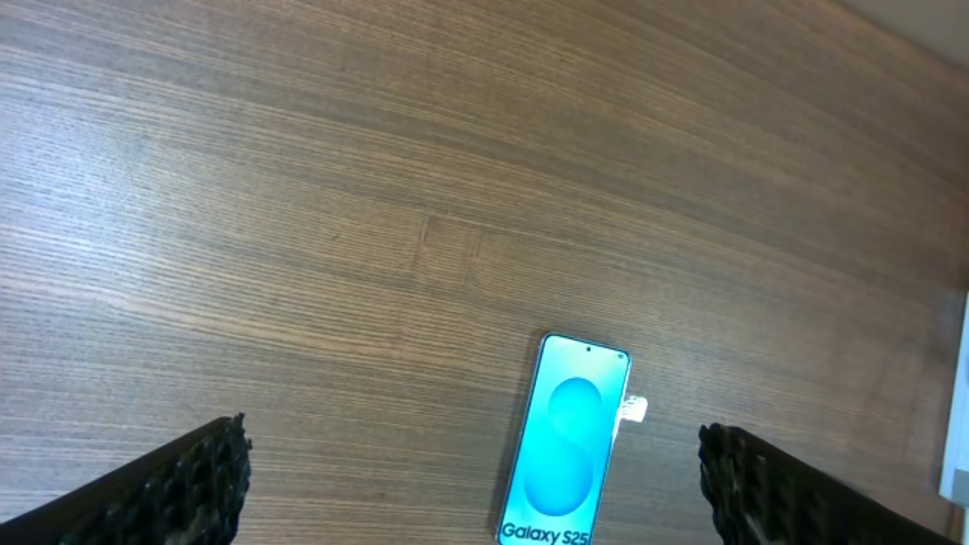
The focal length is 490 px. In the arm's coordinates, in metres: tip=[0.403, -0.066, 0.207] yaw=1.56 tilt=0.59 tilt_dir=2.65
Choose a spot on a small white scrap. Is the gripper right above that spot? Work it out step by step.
Small white scrap: pixel (633, 407)
Going straight down, the gripper lands at: (378, 345)
Gap right in the picture ≈ 0.187 m
Gap up in the picture ≈ -0.049 m
Picture right, in the arm's axes = (cos(yaw), sin(yaw)) = (cos(1.56), sin(1.56)) = (0.011, 1.000)
Picture up, in the arm's axes = (-sin(yaw), cos(yaw)) = (-1.000, 0.011)
Move = gap right · picture right + gap up · picture up = 0.187 · (0.011, 1.000) + (-0.049) · (-1.000, 0.011) = (0.051, 0.186) m
Target = tip + move = (0.403, -0.066) + (0.051, 0.186) = (0.454, 0.120) m
Length of the move = √(0.051² + 0.186²) = 0.193 m
Lined up (within 0.02 m)? 0.193 ≥ 0.02, so no
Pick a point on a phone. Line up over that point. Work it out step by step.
Phone: pixel (570, 429)
Going straight down, the gripper lands at: (378, 345)
Gap right in the picture ≈ 0.130 m
Gap up in the picture ≈ -0.059 m
Picture right, in the arm's axes = (cos(yaw), sin(yaw)) = (cos(1.56), sin(1.56)) = (0.011, 1.000)
Picture up, in the arm's axes = (-sin(yaw), cos(yaw)) = (-1.000, 0.011)
Move = gap right · picture right + gap up · picture up = 0.130 · (0.011, 1.000) + (-0.059) · (-1.000, 0.011) = (0.060, 0.129) m
Target = tip + move = (0.403, -0.066) + (0.060, 0.129) = (0.463, 0.063) m
Length of the move = √(0.060² + 0.129²) = 0.142 m
Already lined up (within 0.02 m)? 0.142 ≥ 0.02, so no
